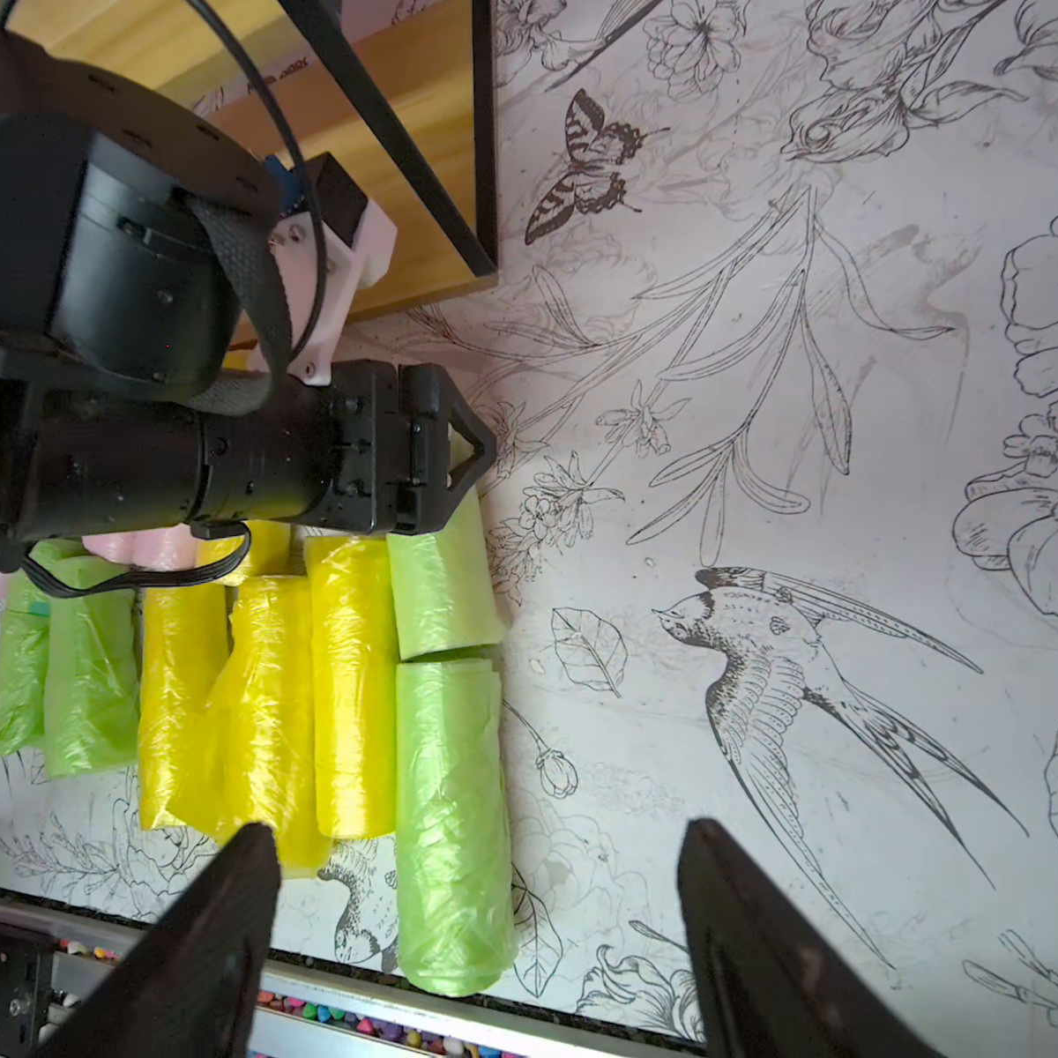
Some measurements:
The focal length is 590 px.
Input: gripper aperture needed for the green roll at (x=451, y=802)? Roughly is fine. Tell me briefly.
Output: Best guess: 5 cm.
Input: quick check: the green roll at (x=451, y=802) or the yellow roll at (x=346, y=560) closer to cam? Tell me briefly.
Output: The green roll, I think.
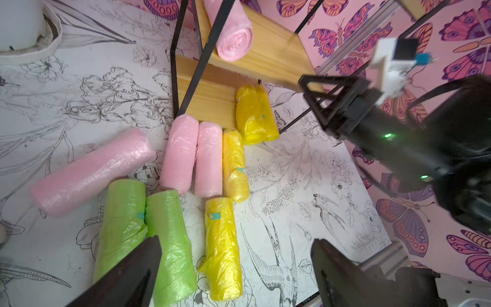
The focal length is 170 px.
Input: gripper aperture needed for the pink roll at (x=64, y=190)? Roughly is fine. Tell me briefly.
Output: Best guess: 5 cm.
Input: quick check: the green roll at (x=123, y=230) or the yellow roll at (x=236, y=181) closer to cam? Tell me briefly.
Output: The green roll, I think.
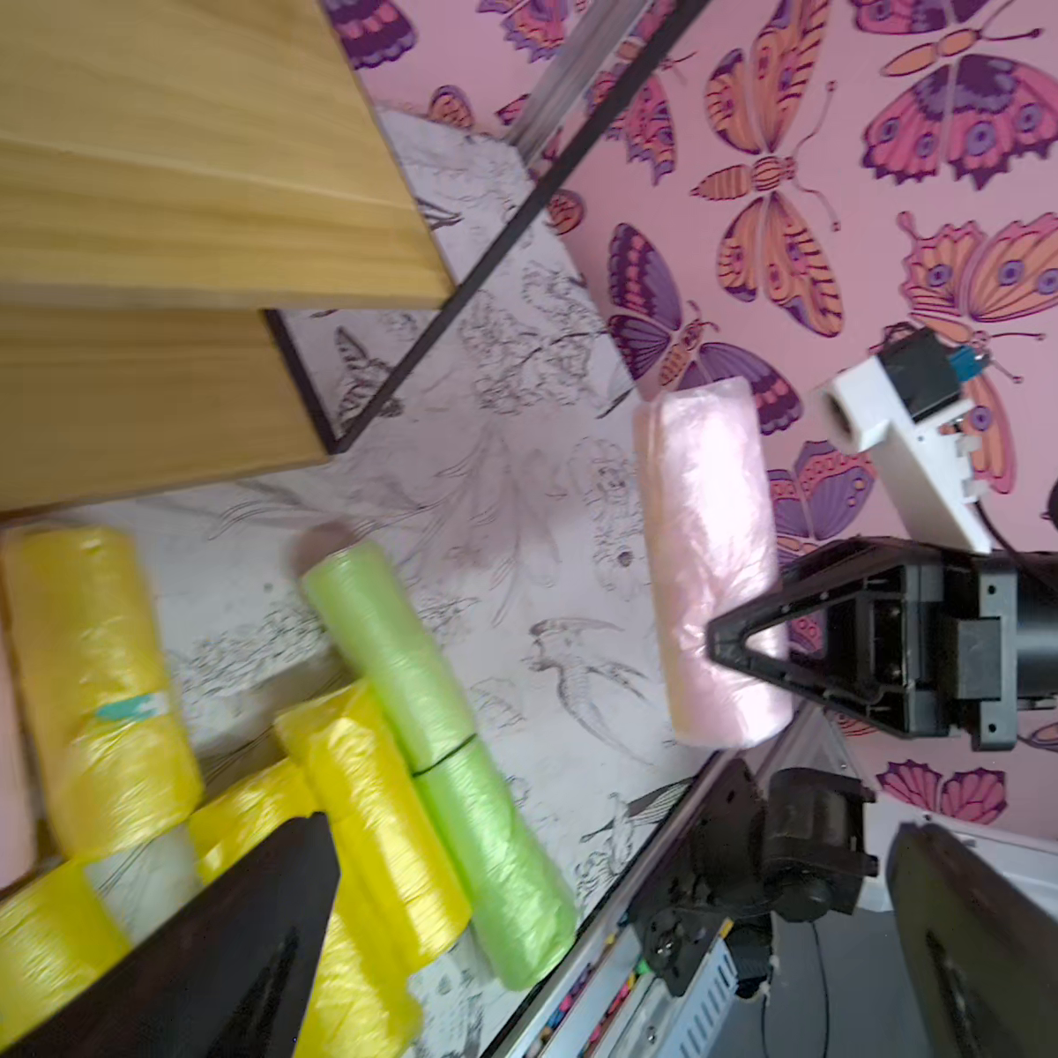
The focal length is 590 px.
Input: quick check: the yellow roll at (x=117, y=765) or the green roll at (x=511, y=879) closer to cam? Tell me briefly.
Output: The yellow roll, I think.
